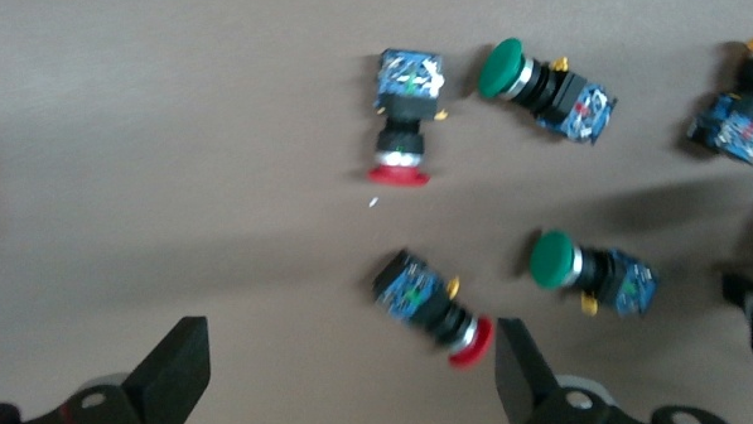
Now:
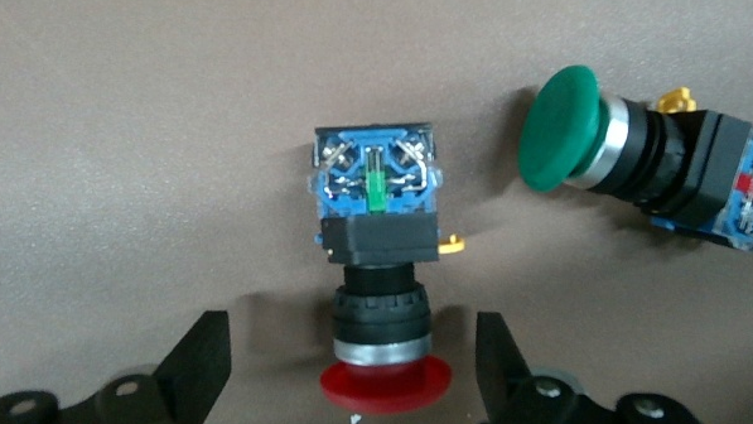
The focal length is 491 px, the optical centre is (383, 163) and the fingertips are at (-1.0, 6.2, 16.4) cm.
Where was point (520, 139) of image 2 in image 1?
[481, 70]
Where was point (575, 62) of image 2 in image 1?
[515, 35]
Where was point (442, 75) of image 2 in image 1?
[449, 28]
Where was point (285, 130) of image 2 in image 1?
[366, 45]
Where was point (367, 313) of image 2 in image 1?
[395, 137]
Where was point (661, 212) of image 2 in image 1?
[541, 117]
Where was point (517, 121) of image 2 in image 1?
[481, 61]
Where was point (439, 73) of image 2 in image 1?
[447, 27]
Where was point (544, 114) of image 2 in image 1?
[494, 59]
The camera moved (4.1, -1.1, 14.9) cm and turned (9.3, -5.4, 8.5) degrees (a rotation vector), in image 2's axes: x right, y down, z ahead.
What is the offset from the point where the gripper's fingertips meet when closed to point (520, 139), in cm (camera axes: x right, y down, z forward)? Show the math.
Same point in image 1: (481, 70)
Lens distortion: small
With the camera's turn undone = (481, 70) rotated by (-9.3, 5.4, -8.5) degrees = (519, 133)
Parallax in y = 133 - 139 = -6 px, too small to triangulate
Depth by eye ≈ 15.7 cm
Right of the camera = (x - centre x) · depth / focal length = (520 - 383) · 15.7 / 491 = 4.4 cm
Down from the camera = (y - centre y) · depth / focal length = (139 - 163) · 15.7 / 491 = -0.8 cm
From the fingertips = (right, down, depth) - fingertips = (4.4, -0.8, 15.7) - (-1.0, 6.2, 16.4) = (5.4, -7.0, -0.7) cm
Is that point where the fingertips would close? no
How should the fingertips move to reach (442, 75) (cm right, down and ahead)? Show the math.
Same point in image 1: (449, 28)
Lens distortion: small
With the camera's turn undone = (449, 28) rotated by (-9.3, 5.4, -8.5) degrees = (479, 98)
Parallax in x = 479 - 442 = 37 px
Pixels from centre = 479 - 383 = 96 px
Depth = (focal length · move right - pixels from centre · move ahead) / parallax = (491 · 4.1 - 96 · 14.9) / 37 = (2013.1 - 1430.4) / 37 = 582.7 / 37 = 15.7 cm
Right of the camera = (x - centre x) · depth / focal length = (442 - 383) · 15.7 / 491 = 1.9 cm
Down from the camera = (y - centre y) · depth / focal length = (75 - 163) · 15.7 / 491 = -2.8 cm
From the fingertips = (right, down, depth) - fingertips = (1.9, -2.8, 15.7) - (-1.0, 6.2, 16.4) = (2.9, -9.0, -0.7) cm
Is that point where the fingertips would close? no
